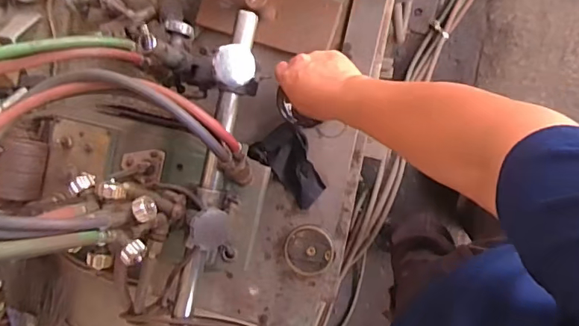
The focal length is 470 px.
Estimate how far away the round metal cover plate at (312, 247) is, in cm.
78.7
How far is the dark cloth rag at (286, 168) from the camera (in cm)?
77.9
